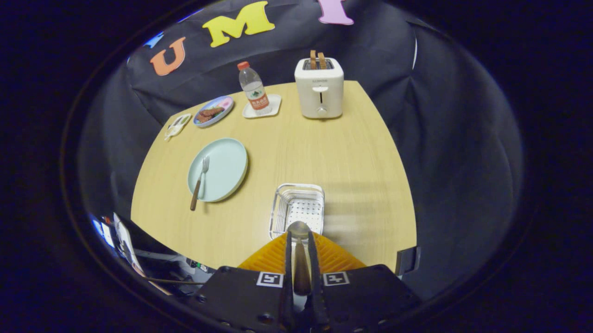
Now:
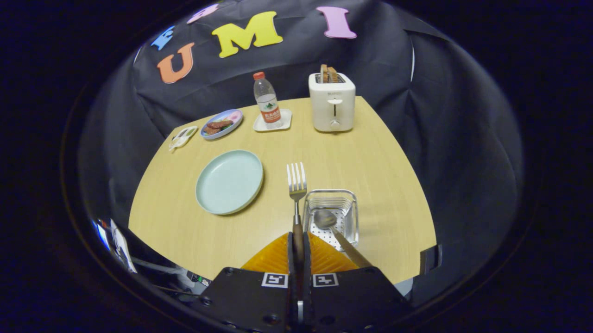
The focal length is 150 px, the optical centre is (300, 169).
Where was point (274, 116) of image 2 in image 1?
[262, 103]
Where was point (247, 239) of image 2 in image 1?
[232, 224]
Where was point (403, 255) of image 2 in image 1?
[379, 255]
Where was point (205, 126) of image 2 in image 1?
[197, 114]
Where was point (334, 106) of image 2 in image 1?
[320, 93]
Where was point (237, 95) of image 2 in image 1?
[231, 80]
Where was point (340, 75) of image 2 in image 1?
[330, 61]
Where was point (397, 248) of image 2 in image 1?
[374, 243]
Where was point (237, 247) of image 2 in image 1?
[224, 232]
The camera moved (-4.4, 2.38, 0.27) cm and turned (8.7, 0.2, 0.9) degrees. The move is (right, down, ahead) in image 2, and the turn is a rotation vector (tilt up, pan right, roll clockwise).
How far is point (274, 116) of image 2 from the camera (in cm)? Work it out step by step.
Match in image 1: (262, 103)
Lens distortion: too large to triangulate
Depth ≈ 45.9 cm
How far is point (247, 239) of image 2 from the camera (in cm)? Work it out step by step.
Match in image 1: (232, 224)
Lens distortion: too large to triangulate
Depth ≈ 26.9 cm
